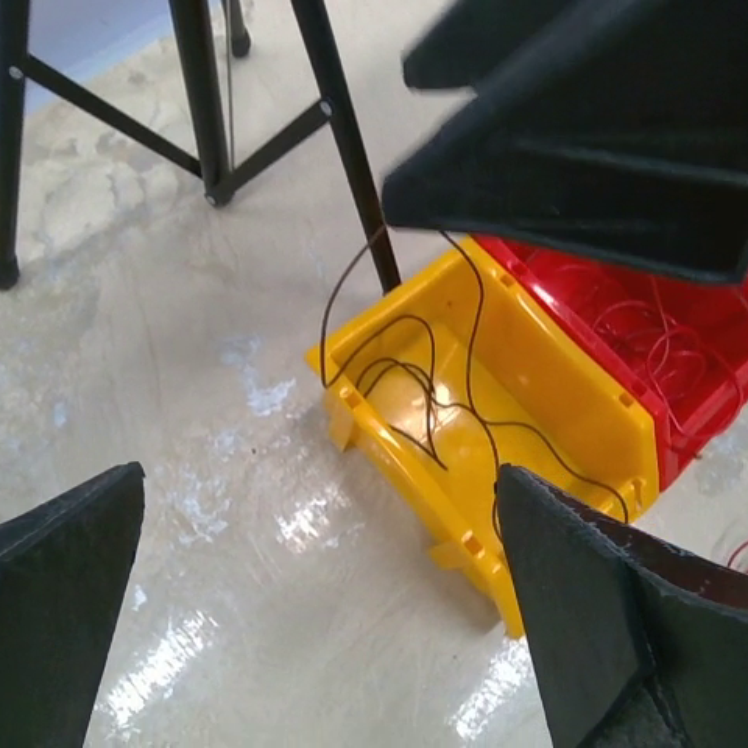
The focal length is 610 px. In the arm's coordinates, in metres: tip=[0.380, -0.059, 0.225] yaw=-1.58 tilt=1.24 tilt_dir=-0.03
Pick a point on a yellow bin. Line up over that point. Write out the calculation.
Yellow bin: at (533, 377)
Going straight down, the gripper lands at: (313, 567)
Offset right in the picture: about 0.127 m
Offset up in the picture: about 0.103 m
Picture right, in the arm's axes = (cos(yaw), sin(yaw)) = (cos(-1.58), sin(-1.58)) = (-0.009, -1.000)
Picture up, in the arm's axes = (-sin(yaw), cos(yaw)) = (1.000, -0.009)
Move = offset right * picture right + offset up * picture up = 0.127 * (-0.009, -1.000) + 0.103 * (1.000, -0.009) = (0.102, -0.128) m
Target = tip + move = (0.380, -0.059) + (0.102, -0.128) = (0.482, -0.187) m
Length of the move = sqrt(0.102^2 + (-0.128)^2) = 0.164 m
Lined up before the move (within 0.02 m)? 0.164 >= 0.02, so no
